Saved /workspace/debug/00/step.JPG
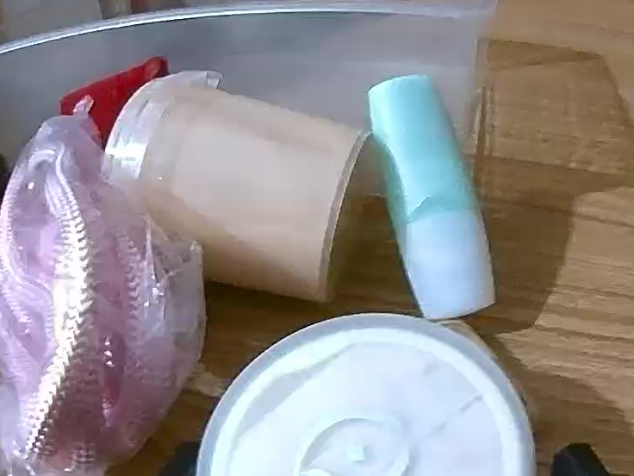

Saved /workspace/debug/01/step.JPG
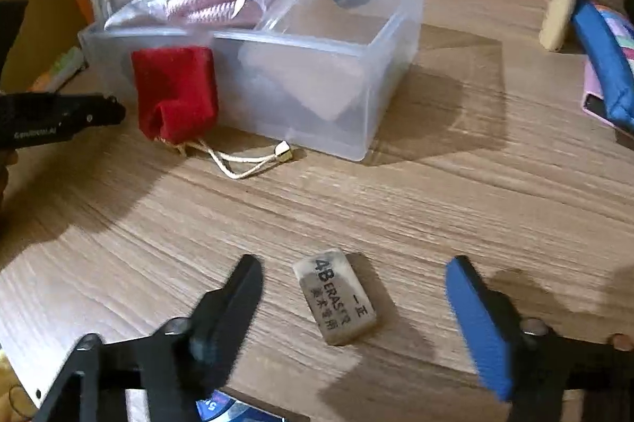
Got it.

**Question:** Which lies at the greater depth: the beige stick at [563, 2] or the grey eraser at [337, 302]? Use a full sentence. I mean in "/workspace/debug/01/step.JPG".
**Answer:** Of the beige stick at [563, 2] and the grey eraser at [337, 302], the more distant from the viewpoint is the beige stick.

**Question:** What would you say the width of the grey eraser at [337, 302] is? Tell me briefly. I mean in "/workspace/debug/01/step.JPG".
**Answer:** The grey eraser at [337, 302] measures 0.024m across.

